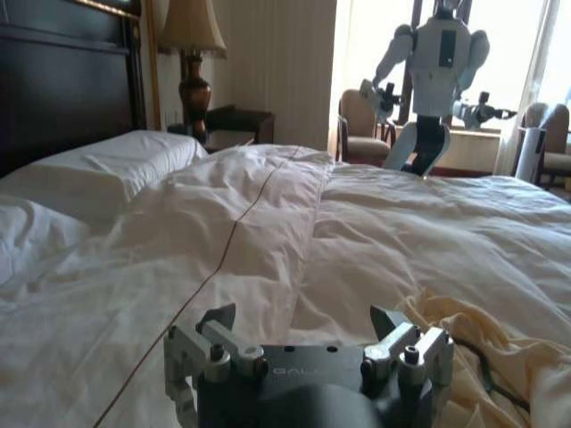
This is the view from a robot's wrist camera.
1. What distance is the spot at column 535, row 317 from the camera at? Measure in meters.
Around 0.578 m
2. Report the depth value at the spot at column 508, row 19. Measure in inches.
Around 142.2 in
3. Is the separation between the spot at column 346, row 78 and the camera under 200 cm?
No
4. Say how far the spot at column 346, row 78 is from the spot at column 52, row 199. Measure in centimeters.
Around 342.7 cm
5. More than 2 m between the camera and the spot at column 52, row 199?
No
